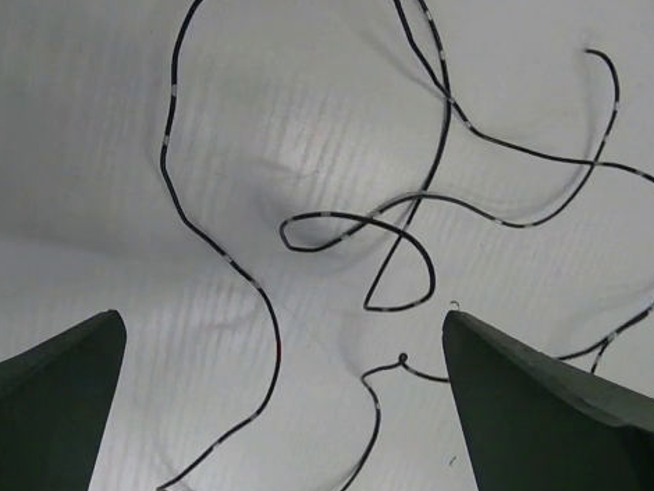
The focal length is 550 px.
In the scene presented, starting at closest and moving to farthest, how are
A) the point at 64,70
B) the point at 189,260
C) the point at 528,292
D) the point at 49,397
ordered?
the point at 49,397 < the point at 64,70 < the point at 189,260 < the point at 528,292

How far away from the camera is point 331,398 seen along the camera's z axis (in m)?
0.207

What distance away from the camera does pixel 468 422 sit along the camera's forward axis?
13.4cm

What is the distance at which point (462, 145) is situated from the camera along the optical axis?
0.641 feet

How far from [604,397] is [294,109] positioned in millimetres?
119

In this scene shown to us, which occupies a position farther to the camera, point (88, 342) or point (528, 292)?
point (528, 292)

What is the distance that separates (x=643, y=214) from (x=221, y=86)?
0.180 m

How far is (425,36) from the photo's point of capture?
180mm

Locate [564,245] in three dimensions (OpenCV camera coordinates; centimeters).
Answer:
(9.3, 0.0, 22.4)

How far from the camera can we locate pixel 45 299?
6.33 inches

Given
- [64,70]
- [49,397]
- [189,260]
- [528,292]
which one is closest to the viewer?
[49,397]

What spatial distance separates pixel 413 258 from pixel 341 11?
87 mm

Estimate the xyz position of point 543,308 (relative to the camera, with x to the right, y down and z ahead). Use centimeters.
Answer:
(8.8, 2.6, 23.0)

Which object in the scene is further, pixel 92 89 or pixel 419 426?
pixel 419 426

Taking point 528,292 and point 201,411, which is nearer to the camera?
point 201,411

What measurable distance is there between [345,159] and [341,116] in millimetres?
14

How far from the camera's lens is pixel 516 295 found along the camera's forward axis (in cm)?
22.3

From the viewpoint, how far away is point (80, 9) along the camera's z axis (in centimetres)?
14.3

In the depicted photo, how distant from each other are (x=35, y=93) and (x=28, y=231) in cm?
4.0

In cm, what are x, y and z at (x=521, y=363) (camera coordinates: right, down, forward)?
(3.6, 2.3, 10.6)

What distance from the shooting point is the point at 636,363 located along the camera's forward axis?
0.851 ft

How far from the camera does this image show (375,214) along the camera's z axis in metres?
0.191

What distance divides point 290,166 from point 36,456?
11.2 cm
